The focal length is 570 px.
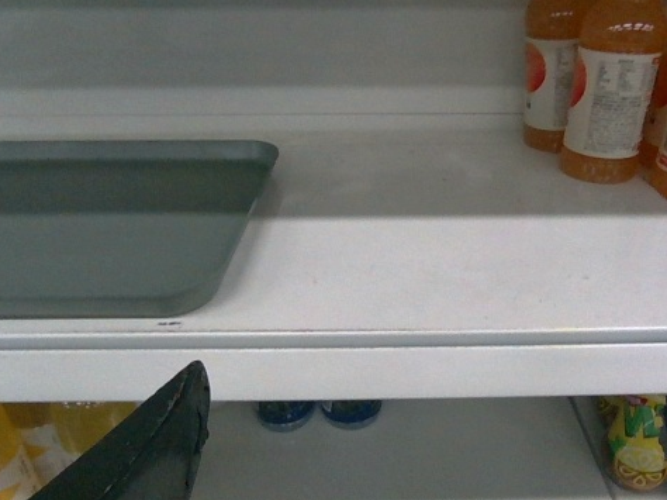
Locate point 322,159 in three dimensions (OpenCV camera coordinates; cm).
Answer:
(-0.9, -8.6, 53.8)

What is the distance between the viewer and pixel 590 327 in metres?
0.297

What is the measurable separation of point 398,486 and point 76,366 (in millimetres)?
374

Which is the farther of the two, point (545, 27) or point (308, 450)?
point (308, 450)

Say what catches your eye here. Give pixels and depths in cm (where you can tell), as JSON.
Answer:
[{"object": "shelf lip", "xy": [390, 371], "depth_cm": 29.9}, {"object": "tray", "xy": [73, 230]}]

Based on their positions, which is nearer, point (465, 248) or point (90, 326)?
point (90, 326)

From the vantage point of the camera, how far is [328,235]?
404 millimetres

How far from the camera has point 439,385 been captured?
30.0 cm

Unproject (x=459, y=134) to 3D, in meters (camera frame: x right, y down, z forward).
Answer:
(0.133, -0.123, 0.584)

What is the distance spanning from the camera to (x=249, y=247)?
394 mm

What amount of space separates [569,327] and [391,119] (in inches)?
14.22

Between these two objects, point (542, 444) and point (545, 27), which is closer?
point (545, 27)

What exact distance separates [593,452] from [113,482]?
626 millimetres

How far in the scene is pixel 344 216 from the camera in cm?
43.2

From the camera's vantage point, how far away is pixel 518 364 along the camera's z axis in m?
0.294

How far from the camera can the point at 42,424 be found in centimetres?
52.5

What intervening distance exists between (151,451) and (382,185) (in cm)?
41.8

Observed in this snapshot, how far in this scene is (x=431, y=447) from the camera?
0.607 meters
